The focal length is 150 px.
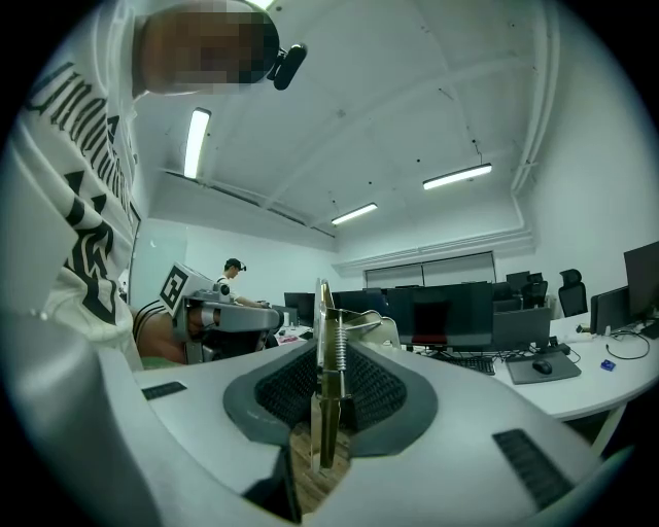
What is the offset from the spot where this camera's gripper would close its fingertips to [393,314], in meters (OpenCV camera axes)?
(0.419, 0.278, 0.857)

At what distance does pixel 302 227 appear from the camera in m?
4.681

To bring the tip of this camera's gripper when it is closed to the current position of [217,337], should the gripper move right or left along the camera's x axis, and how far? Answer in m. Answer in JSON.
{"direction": "left", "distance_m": 0.167}

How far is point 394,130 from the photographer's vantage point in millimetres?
1888

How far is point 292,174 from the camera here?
272.1 centimetres

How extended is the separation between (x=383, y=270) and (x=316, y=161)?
3.523 metres

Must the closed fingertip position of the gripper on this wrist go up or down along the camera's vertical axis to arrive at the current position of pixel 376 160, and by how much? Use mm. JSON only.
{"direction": "up", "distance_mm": 2016}

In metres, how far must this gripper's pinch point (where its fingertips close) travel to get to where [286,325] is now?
2.196

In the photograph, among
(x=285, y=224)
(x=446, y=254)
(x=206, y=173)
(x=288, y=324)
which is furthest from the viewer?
(x=285, y=224)

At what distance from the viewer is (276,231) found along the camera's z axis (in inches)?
157.47

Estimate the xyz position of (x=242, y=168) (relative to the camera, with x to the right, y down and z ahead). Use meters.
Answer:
(-1.808, -1.958, 2.620)

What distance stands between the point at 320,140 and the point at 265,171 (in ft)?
4.417

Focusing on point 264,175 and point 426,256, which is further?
point 426,256

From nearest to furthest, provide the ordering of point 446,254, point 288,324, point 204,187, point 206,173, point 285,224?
point 288,324
point 206,173
point 204,187
point 446,254
point 285,224

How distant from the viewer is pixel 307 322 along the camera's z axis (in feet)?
5.350

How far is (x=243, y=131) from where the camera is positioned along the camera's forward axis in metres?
1.831

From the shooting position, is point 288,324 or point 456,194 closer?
point 288,324

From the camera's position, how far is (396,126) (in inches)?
71.31

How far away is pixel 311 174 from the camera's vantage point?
2972 millimetres

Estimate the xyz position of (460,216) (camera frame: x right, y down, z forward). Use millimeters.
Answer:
(3130, -1160, 3051)

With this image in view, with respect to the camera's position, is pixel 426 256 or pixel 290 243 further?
pixel 290 243

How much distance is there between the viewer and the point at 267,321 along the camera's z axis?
0.186 m

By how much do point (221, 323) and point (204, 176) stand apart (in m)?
3.927

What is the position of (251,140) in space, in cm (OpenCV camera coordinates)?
(-133.6, -208.2, 203.5)

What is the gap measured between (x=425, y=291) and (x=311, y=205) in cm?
386.8

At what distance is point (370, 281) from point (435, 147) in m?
3.920

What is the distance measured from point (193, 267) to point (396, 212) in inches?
199.73
